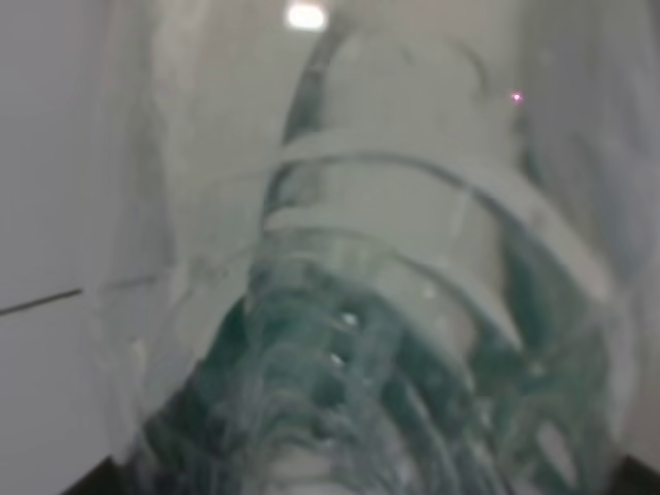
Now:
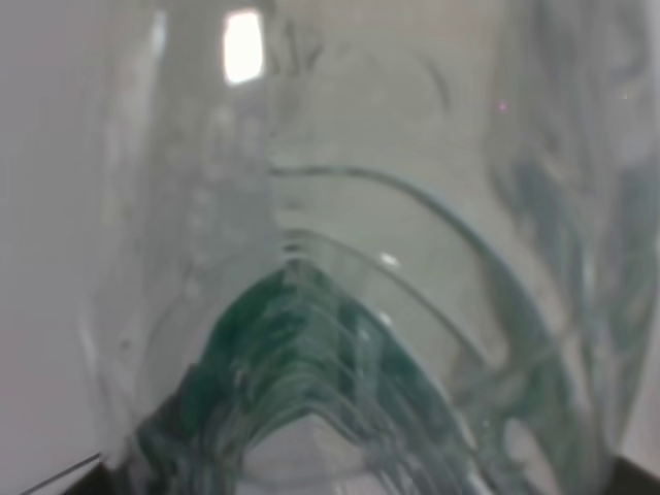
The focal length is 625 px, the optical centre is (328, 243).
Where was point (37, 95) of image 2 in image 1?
out of view
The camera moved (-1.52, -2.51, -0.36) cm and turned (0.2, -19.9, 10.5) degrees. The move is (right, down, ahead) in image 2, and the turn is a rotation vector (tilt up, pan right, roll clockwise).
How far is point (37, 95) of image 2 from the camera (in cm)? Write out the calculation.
Same point in image 1: out of view, so can't triangulate
Depth ~ 31.3 cm
